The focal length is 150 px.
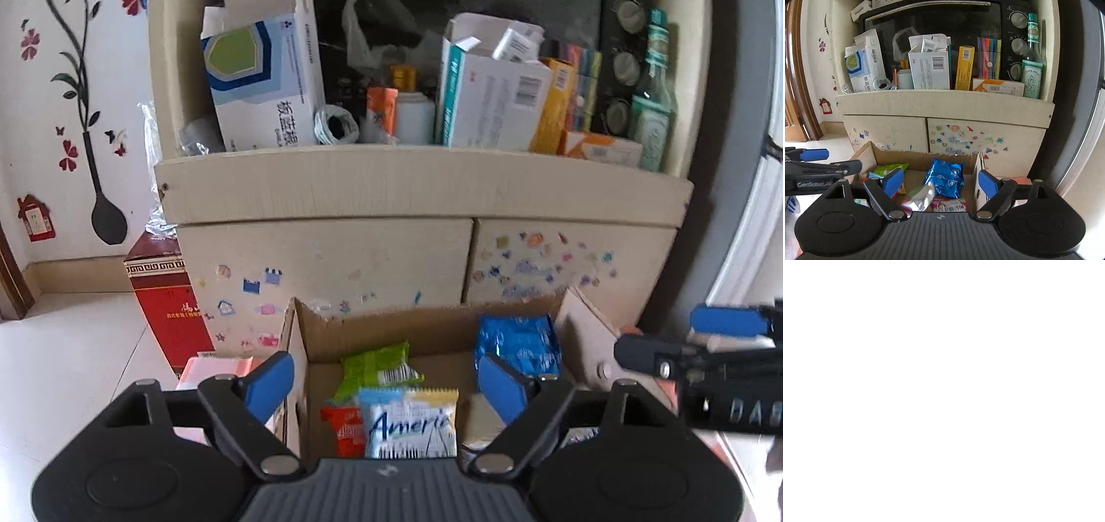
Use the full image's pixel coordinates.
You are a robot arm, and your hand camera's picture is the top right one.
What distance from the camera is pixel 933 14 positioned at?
0.259 m

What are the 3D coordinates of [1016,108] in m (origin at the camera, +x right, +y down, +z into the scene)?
(0.145, -0.056, 0.259)

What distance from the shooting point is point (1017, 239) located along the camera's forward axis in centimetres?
3.8

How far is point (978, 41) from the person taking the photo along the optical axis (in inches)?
10.65

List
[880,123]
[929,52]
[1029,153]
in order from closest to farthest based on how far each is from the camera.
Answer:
[929,52] < [1029,153] < [880,123]

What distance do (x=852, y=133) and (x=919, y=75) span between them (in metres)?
0.272

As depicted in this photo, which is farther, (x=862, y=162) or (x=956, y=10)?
(x=862, y=162)

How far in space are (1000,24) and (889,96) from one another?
296mm

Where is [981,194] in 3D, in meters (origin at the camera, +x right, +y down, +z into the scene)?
(0.072, 0.103, 0.244)

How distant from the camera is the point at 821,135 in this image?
1075mm

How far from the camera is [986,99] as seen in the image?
0.265m

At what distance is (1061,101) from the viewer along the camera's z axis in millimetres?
285

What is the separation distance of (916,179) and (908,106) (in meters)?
0.174

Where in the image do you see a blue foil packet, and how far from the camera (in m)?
(947, 177), 0.296 m

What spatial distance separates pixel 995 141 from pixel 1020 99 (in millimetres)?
103

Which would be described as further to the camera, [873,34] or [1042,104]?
[873,34]

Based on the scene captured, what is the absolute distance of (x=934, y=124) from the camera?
12.37 inches

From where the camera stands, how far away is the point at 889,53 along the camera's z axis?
0.331m
